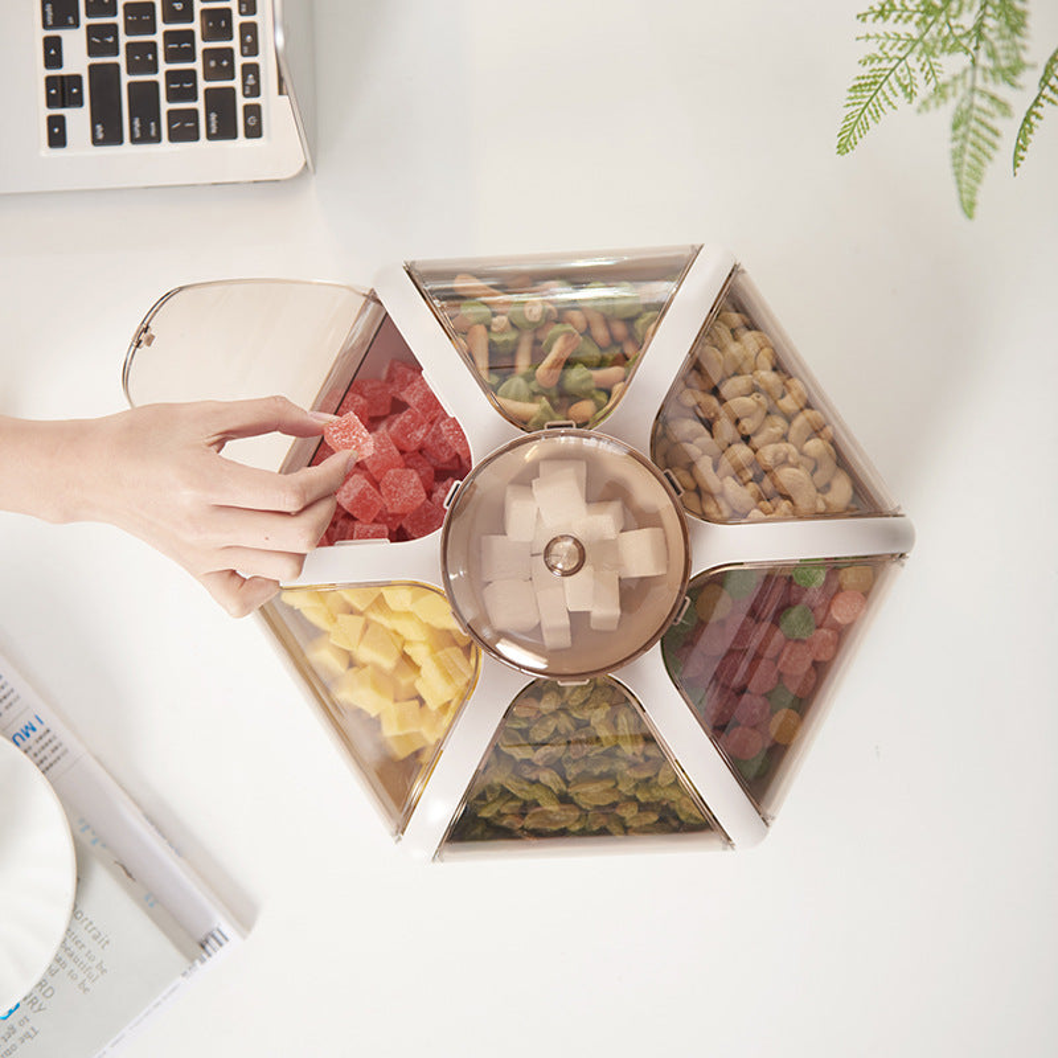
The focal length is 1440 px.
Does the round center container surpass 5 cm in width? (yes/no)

Yes

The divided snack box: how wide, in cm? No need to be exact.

It measures about 30 cm.

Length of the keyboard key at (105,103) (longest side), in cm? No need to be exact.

I'd guess 5 cm.

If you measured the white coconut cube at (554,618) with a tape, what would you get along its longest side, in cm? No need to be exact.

Approximately 3 cm.

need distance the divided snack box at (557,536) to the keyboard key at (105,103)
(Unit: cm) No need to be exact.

Around 36 cm.

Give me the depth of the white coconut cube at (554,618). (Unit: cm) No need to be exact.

Approximately 64 cm.

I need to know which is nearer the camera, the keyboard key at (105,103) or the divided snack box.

The divided snack box is nearer.

